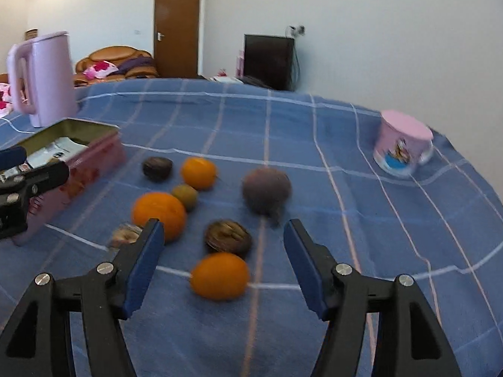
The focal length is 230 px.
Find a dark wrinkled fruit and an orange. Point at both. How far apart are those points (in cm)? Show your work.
Dark wrinkled fruit: at (156, 167), depth ≈ 25.5 cm
Orange: at (160, 206), depth ≈ 18.2 cm
Offset in the image plane ≈ 3.9 cm
Depth offset = 25.5 − 18.2 = 7.3 cm
Distance = √(offset in the image plane² + depth offset²) = √(3.9² + 7.3²) = 8.3 cm
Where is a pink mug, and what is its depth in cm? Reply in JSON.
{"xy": [404, 143], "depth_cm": 27.0}
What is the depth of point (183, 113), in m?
0.434
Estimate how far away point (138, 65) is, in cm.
320.2
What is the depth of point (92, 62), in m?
3.107
